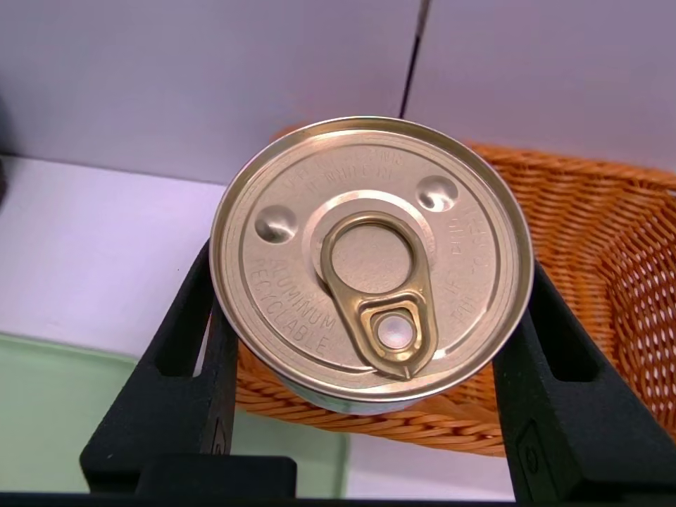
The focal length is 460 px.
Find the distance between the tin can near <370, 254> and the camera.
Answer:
3.8 inches or so.
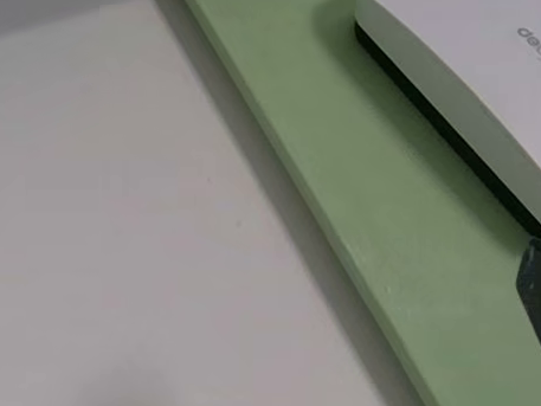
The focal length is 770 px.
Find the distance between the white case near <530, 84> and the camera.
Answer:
10.3 inches or so.
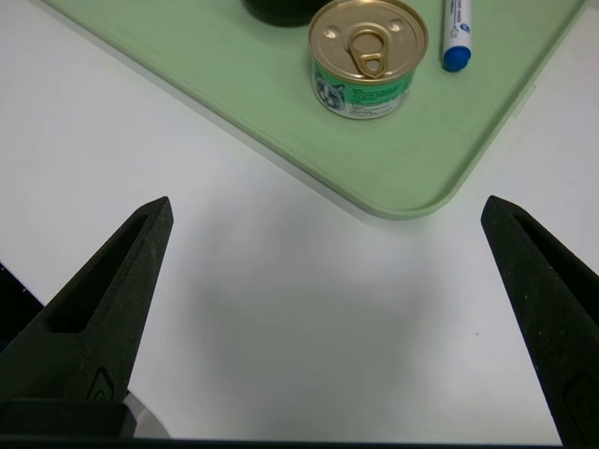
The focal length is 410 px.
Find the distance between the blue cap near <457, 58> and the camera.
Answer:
9.8 inches or so.
